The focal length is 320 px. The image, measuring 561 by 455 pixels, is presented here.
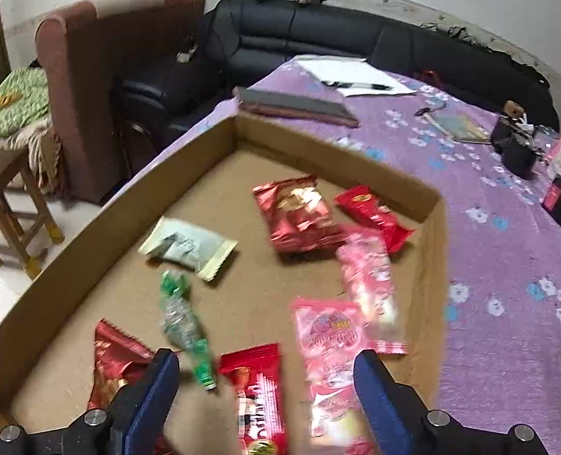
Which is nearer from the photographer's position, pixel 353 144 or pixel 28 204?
pixel 353 144

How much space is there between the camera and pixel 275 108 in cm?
37.1

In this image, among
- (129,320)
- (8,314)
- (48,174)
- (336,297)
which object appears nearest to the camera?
(8,314)

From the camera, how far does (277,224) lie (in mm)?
214

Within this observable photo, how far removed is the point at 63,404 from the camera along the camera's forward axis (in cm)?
12.0

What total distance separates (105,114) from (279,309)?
130.0 cm

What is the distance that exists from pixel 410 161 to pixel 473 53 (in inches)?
53.67

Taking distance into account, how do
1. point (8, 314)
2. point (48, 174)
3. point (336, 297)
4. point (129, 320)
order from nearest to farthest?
point (8, 314)
point (129, 320)
point (336, 297)
point (48, 174)

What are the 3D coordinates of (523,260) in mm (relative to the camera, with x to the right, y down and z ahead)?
(255, 24, 260)

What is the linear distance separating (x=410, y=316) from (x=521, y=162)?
1.275 feet

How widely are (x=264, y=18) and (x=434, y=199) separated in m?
1.43

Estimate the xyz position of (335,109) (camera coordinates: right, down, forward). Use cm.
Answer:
(7.5, -16.3, 41.1)

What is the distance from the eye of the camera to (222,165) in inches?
11.17

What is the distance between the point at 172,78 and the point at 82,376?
127.6 cm

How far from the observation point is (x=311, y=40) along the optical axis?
1.28 m

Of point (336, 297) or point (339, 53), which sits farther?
point (339, 53)

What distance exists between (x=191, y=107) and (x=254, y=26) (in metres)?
0.55

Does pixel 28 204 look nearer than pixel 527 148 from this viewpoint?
No

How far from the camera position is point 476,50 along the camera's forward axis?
3.806 feet

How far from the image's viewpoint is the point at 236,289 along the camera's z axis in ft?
0.62

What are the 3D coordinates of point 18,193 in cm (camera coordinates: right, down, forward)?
(-143.7, -24.8, 131.7)

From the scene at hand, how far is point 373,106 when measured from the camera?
0.47 meters

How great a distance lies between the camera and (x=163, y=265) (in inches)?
7.67
